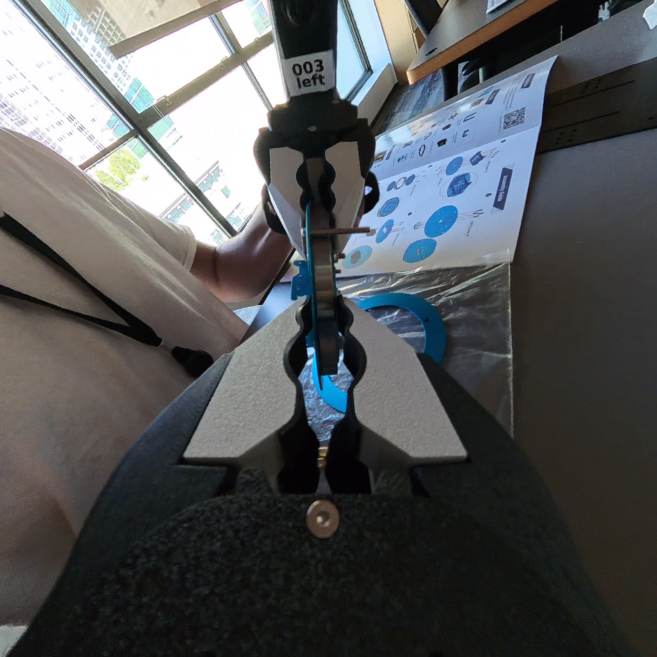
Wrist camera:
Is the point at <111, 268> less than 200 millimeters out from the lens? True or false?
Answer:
False.
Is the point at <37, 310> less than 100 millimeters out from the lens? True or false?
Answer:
False.
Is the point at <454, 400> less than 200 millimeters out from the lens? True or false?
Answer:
True.
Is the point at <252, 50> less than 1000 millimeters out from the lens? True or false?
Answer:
False.
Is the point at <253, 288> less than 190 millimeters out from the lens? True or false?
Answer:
False.
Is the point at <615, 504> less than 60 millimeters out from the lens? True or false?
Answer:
False.
